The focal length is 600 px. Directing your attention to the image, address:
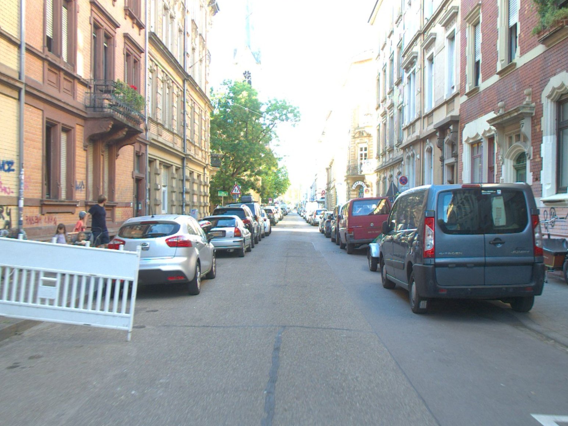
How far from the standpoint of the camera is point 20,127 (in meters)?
13.2

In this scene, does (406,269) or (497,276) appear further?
(406,269)

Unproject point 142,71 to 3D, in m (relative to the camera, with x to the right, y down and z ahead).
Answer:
(-5.65, -5.39, 23.68)

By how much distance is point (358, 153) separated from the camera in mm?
58504

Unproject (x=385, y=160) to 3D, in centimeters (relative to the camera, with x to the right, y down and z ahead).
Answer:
(649, -317, 3804)

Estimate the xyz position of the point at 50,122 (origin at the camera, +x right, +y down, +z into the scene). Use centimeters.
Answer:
(-588, -218, 1488)

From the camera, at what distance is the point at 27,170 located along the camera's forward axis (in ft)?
44.5

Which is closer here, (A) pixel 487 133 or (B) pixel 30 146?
(B) pixel 30 146

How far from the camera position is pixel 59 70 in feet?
50.1

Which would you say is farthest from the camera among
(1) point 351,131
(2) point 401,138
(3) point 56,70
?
(1) point 351,131

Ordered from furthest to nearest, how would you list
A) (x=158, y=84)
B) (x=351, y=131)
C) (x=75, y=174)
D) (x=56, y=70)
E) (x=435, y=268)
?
(x=351, y=131), (x=158, y=84), (x=75, y=174), (x=56, y=70), (x=435, y=268)

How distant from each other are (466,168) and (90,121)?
12418 mm

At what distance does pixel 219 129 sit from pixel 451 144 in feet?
109

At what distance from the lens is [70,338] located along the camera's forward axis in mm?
7402

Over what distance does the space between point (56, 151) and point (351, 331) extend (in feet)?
35.3

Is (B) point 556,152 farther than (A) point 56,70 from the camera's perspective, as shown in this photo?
No

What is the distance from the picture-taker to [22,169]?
42.9 feet

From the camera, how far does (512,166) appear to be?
1649 cm

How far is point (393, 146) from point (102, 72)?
2020 cm

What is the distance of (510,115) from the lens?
15.5m

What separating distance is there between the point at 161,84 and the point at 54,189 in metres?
13.0

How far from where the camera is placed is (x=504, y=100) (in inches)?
643

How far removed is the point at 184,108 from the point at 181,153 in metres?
2.90
